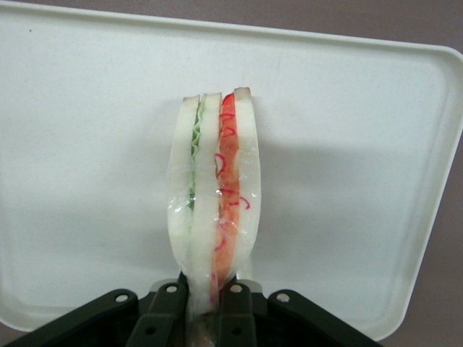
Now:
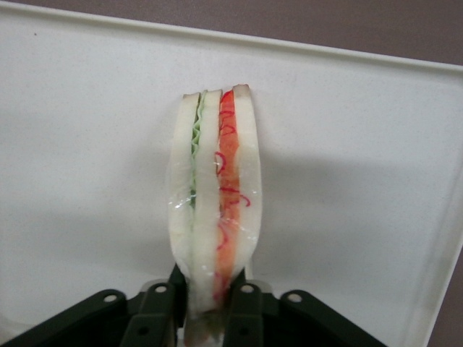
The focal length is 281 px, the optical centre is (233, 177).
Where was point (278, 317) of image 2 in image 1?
on the gripper
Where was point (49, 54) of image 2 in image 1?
[45, 49]
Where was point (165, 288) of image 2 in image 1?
on the gripper
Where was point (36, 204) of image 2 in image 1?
[42, 194]
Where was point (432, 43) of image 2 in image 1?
[404, 24]
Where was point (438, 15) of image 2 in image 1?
out of view
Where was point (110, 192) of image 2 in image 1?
[111, 178]
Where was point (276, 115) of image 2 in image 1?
[263, 98]
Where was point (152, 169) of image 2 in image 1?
[149, 155]
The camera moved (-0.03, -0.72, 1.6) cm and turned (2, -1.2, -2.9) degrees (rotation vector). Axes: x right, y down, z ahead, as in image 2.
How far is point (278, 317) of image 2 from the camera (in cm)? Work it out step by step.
Match in image 1: it moves with the camera, so can't triangulate
Depth by eye: about 10.6 cm
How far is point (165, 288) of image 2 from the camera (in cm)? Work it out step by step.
Match in image 1: it moves with the camera, so can't triangulate
Depth by eye: about 11.7 cm
